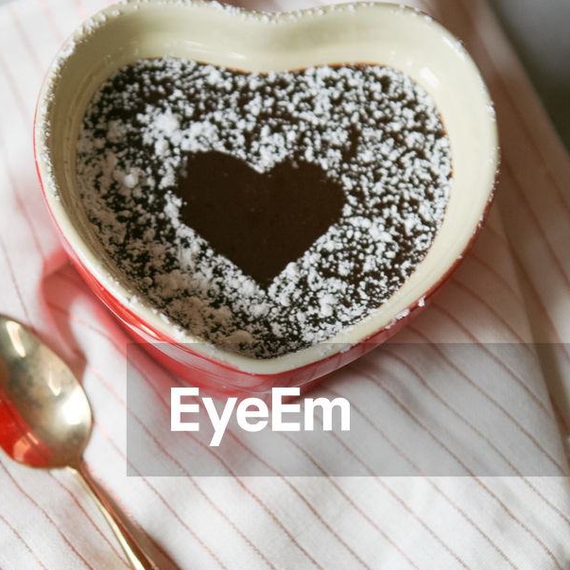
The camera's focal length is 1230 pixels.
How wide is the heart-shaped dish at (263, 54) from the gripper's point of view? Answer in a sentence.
Width-wise, the heart-shaped dish at (263, 54) comes in at 105 mm.
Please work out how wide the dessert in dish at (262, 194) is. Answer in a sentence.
In reality, the dessert in dish at (262, 194) is 85 mm wide.
